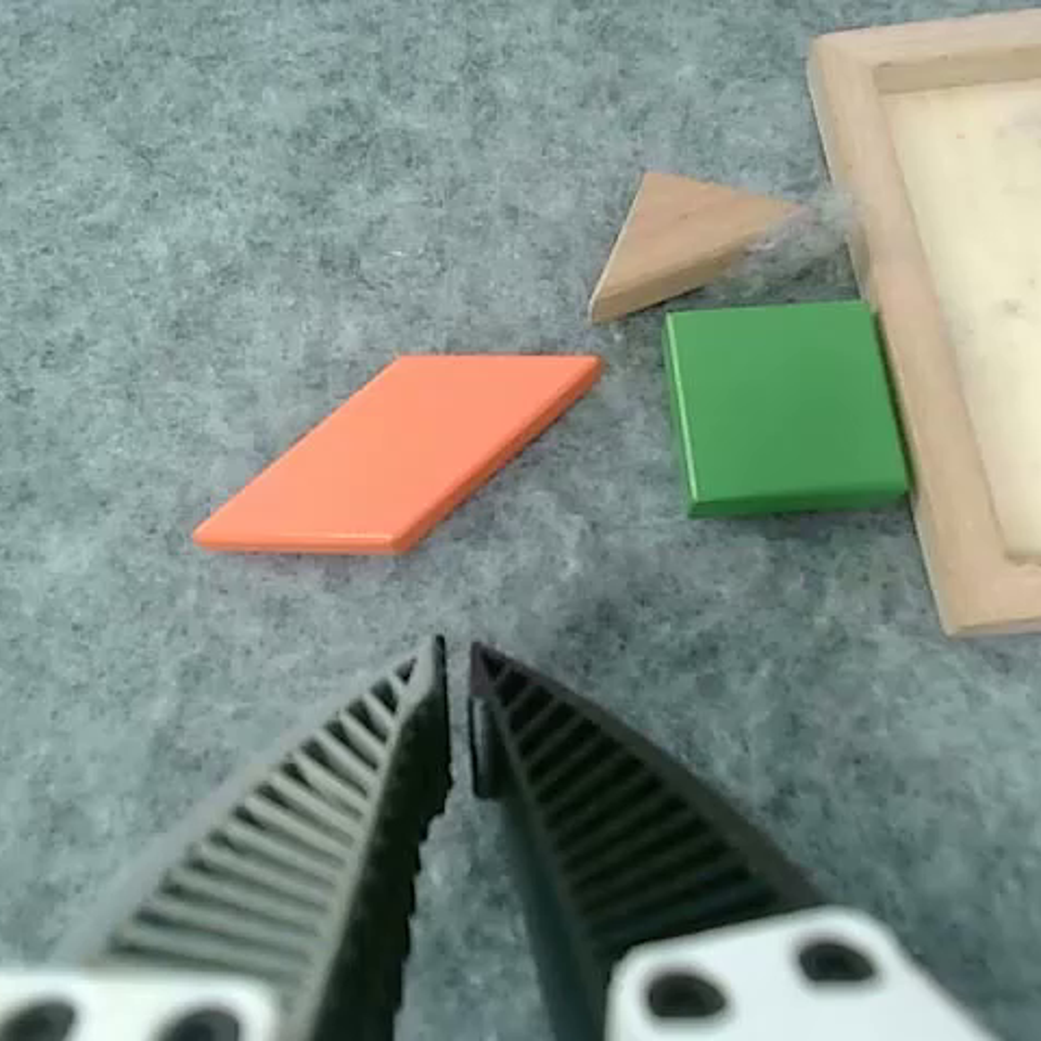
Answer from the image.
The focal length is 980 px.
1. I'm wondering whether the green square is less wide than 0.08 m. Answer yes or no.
yes
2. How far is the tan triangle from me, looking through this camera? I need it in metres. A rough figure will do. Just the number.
0.17
